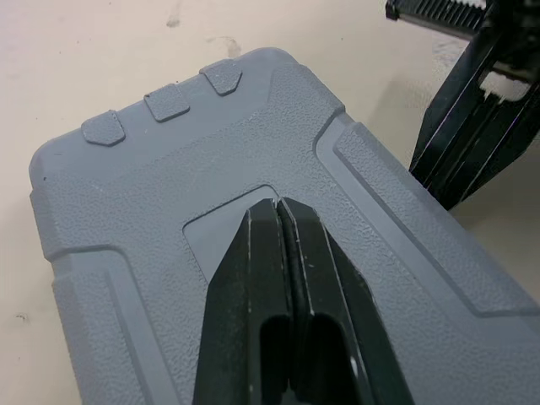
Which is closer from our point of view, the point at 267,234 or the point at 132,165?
the point at 267,234

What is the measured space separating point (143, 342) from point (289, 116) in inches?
3.31

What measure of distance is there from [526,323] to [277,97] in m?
0.100

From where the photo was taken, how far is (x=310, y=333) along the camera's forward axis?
0.189 feet

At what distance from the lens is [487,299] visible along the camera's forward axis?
0.085 m

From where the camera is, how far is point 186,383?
0.081m

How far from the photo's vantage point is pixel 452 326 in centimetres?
8.3

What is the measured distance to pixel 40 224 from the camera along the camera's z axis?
0.105 m

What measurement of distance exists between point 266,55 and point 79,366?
0.118 metres

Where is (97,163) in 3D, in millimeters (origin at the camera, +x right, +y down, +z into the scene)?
(-59, -13, 112)

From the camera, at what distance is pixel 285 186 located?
0.349ft

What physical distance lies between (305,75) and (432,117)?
0.050 m

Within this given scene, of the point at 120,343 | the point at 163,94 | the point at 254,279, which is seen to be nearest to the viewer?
the point at 254,279

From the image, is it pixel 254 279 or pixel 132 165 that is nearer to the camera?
pixel 254 279

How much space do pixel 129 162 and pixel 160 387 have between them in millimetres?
70

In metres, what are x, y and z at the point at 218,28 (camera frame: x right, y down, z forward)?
(-0.037, -0.124, 0.235)

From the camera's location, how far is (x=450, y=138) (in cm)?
11.5

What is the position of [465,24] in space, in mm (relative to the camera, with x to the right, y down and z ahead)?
(76, -70, 129)

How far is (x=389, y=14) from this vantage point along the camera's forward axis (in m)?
0.149

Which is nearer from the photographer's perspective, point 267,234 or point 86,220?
point 267,234

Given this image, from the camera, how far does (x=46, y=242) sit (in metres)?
0.101

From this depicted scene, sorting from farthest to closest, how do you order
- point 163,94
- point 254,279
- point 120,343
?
1. point 163,94
2. point 120,343
3. point 254,279

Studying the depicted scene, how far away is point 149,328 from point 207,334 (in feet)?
0.132
